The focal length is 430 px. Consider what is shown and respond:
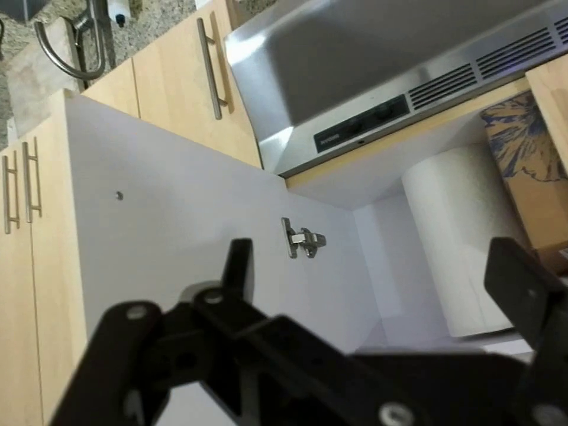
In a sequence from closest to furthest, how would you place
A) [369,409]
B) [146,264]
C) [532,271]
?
[369,409] → [532,271] → [146,264]

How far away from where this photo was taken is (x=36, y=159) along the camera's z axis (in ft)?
3.367

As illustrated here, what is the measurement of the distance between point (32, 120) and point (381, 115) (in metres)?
1.390

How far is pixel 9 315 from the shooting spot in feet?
3.329

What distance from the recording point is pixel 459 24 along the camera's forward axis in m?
0.524

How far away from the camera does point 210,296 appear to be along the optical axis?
0.114 m

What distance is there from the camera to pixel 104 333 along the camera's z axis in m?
0.099

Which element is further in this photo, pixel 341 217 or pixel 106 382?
pixel 341 217

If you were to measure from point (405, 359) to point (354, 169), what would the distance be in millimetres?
588

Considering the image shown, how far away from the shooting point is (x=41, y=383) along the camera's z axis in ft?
3.019

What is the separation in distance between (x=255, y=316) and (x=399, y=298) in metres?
0.801

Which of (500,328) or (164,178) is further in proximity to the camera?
(500,328)

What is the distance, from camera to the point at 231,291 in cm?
11.9

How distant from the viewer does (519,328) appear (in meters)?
0.137

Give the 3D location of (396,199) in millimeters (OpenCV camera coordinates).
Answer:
(228, -27, 879)

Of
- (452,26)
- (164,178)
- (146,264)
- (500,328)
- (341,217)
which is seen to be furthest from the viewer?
(341,217)

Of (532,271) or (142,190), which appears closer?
(532,271)

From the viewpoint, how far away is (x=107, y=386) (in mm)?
84

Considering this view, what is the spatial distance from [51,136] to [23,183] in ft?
0.452

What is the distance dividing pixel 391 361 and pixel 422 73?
1.800 ft

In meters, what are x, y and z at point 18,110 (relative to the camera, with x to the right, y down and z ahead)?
(-0.952, -0.368, 1.574)

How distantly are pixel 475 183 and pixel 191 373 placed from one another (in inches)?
25.37

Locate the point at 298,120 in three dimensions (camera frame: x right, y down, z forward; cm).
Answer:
(2.2, -13.9, 65.3)
